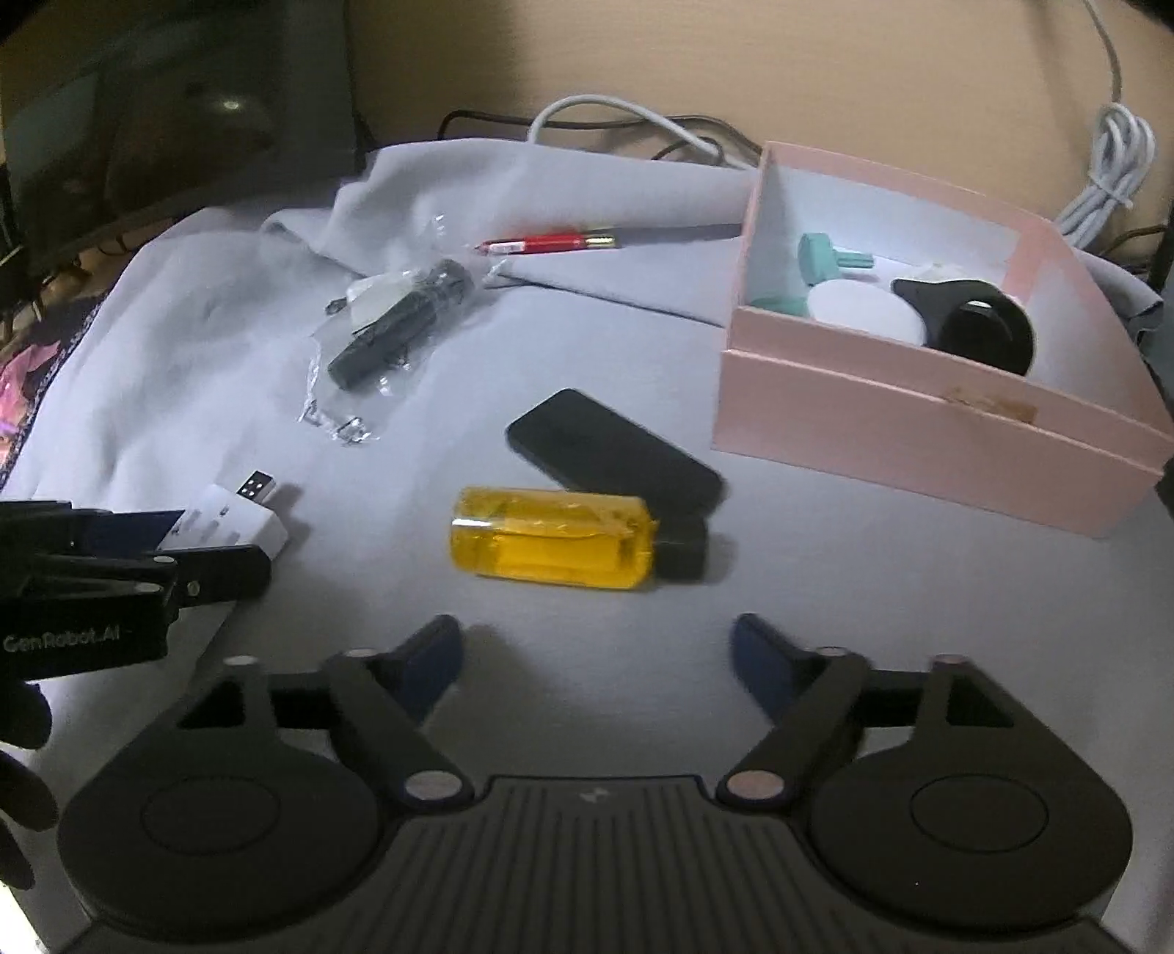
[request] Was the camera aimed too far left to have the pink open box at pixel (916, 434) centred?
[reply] yes
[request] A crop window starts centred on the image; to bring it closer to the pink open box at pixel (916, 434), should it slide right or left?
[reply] right
